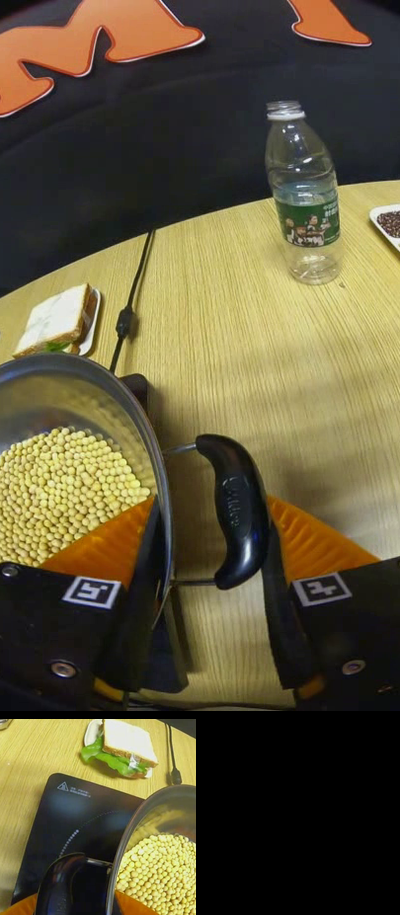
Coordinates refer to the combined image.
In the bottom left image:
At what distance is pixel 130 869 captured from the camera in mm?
179

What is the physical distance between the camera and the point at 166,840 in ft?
0.719

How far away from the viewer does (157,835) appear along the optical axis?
0.217 m

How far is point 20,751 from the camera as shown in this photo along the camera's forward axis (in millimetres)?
246

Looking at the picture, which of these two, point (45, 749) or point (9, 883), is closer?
point (9, 883)

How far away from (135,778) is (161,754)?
4.03 inches

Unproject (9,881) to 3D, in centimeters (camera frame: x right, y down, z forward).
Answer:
(-9.1, 7.9, 18.1)

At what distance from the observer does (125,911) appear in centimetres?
10.9

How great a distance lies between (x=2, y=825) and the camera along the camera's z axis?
203mm

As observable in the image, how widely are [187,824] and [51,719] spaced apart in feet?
0.929

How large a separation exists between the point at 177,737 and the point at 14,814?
396mm

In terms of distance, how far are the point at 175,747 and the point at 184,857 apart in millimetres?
263

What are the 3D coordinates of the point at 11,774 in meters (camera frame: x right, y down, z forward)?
(-0.112, -0.063, 0.229)

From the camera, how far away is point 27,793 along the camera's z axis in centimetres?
22.7

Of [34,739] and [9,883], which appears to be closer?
[9,883]

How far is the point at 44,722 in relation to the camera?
282 mm
